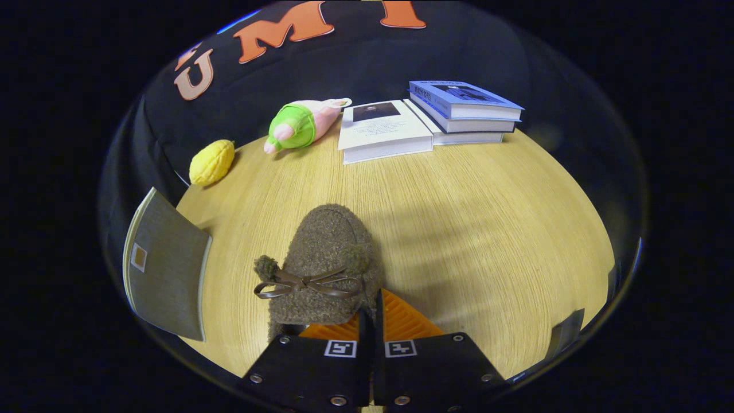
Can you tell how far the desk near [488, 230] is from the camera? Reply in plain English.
8 inches.

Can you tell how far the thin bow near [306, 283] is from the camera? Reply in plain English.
4 inches.

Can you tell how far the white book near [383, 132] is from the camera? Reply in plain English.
12 inches.

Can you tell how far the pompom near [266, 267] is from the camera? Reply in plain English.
4 inches.

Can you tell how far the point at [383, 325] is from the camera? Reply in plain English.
4 inches.

